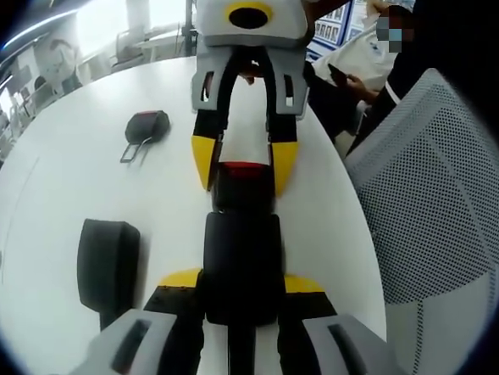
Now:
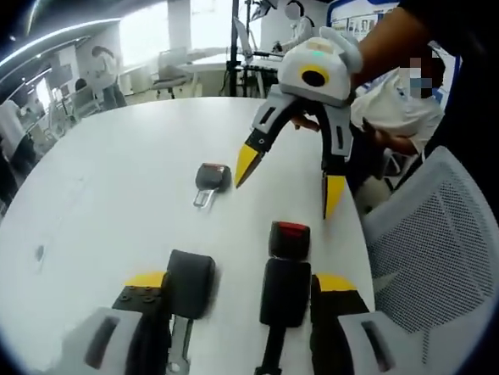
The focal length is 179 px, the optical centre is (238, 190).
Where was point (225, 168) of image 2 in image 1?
[161, 113]
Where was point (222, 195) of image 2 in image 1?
[156, 145]
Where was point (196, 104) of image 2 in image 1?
[144, 69]
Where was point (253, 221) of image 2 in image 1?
[194, 168]
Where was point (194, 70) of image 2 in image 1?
[152, 46]
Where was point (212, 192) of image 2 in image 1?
[143, 142]
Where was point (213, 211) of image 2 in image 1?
[145, 165]
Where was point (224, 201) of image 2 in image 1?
[159, 151]
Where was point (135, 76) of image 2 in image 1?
[94, 64]
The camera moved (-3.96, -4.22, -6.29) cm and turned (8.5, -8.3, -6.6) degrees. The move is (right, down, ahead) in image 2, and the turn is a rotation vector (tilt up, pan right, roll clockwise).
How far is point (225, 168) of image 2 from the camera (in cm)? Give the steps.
Same point in image 1: (161, 113)
Lens distortion: too large to triangulate
Depth ≈ 28.8 cm
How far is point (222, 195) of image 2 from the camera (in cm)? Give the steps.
Same point in image 1: (156, 145)
Lens distortion: too large to triangulate
Depth ≈ 28.5 cm
